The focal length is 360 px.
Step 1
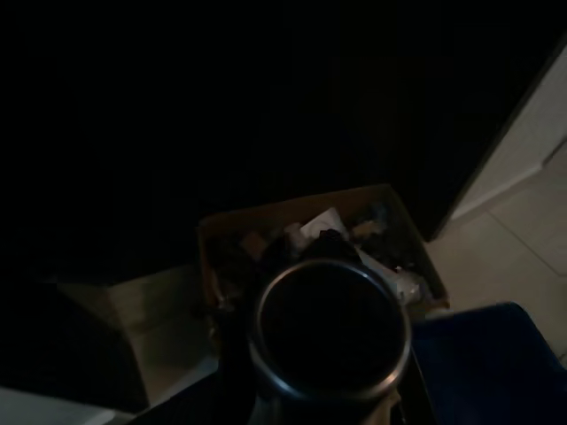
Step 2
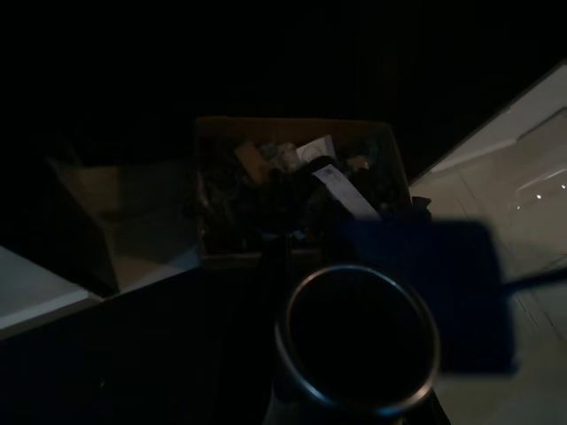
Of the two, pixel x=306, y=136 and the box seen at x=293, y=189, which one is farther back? Pixel x=306, y=136 is the farther one.
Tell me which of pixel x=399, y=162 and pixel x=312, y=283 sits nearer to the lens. Should be pixel x=312, y=283.
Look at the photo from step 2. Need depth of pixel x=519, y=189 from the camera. Roughly 94.8 cm from the viewpoint.
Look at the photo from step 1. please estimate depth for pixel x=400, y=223 Somewhere near 71.7 cm.
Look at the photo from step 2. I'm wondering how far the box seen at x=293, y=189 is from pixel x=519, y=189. I'd say 68.8 cm.
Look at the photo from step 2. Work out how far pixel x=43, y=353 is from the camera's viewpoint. Somewhere near 60.4 cm.
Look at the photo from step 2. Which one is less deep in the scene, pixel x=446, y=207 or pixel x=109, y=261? Pixel x=109, y=261.
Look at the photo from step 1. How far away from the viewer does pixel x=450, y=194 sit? Its depth is about 71.3 cm.
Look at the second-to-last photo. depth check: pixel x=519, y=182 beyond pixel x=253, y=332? Yes
